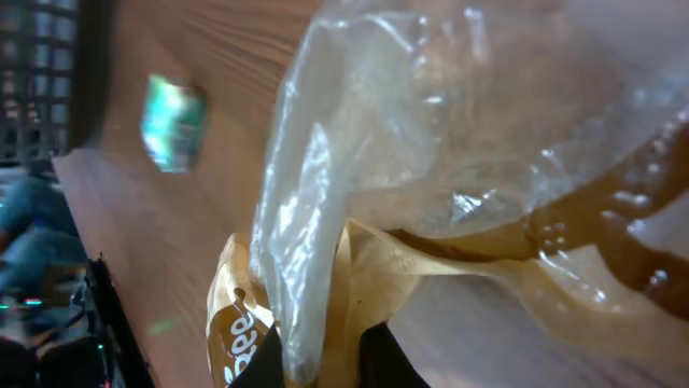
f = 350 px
**Measure the straight-line distance from the spot at (x=318, y=27) to the spot at (x=113, y=43). Use cm. Answer in JSON.**
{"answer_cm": 39.4}

**Can you tell how far the spot at (x=168, y=234) is from the camera? Use cm. Answer in JSON.**
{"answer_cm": 37.2}

**Of the spot at (x=449, y=341) and the spot at (x=672, y=356), which has the smaller depth? Answer in JSON.**
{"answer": "spot at (x=672, y=356)"}

**Pick the farther one: the spot at (x=19, y=94) or the spot at (x=102, y=184). Answer in JSON.**
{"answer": "spot at (x=102, y=184)"}

